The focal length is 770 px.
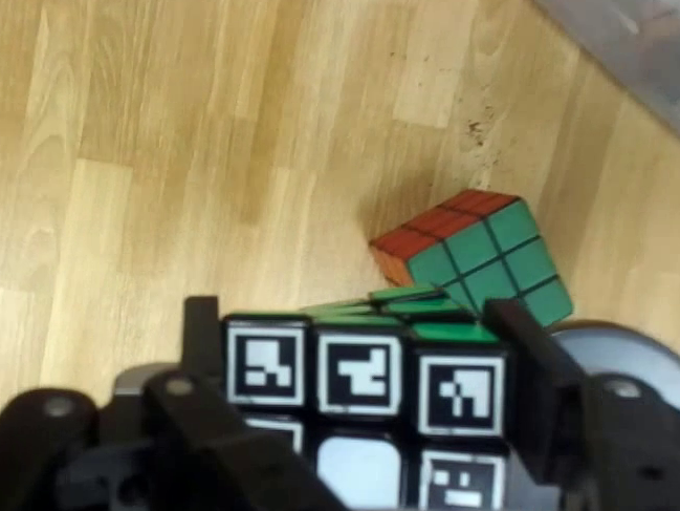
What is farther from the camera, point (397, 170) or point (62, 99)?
point (397, 170)

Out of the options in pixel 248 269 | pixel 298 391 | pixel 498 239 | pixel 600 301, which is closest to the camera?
pixel 298 391

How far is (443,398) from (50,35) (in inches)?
10.40

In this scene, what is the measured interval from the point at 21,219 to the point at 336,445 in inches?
9.76

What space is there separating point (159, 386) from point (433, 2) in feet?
0.937

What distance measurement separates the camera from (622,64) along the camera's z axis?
36.8 cm

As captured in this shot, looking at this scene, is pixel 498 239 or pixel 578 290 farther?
pixel 578 290

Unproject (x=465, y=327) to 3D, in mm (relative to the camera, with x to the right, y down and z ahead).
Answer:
(25, 15, 165)

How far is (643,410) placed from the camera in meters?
0.127

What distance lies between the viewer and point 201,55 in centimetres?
34.3

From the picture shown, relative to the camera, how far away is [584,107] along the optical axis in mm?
386

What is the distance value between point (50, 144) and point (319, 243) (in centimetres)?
13.4

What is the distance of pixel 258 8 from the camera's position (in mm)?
345

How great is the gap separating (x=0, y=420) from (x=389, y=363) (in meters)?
0.070

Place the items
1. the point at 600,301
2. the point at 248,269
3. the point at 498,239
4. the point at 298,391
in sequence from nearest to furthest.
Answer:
the point at 298,391
the point at 498,239
the point at 248,269
the point at 600,301

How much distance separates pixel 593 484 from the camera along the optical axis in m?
0.103

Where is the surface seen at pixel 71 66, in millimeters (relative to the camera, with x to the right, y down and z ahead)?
(-120, -85, 331)

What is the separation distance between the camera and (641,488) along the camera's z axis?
0.328 ft

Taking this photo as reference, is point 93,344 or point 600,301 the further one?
point 600,301

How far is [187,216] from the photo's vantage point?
1.162 feet

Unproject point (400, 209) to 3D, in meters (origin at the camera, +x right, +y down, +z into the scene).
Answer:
(0.028, -0.022, 0.376)

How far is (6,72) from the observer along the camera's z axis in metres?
0.325

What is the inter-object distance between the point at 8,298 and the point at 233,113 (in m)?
0.136
